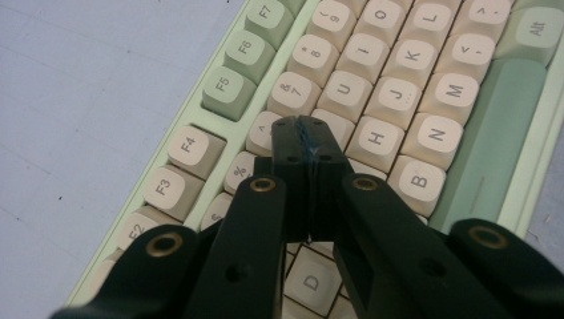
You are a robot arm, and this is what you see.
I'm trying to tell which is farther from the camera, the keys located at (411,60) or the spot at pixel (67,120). The spot at pixel (67,120)
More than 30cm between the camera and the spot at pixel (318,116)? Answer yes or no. No
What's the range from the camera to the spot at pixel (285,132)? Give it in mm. 96mm
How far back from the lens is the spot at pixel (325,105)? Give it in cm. 11.5cm
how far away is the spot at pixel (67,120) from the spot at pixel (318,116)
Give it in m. 0.167m
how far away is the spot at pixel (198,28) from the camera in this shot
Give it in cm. 18.2cm
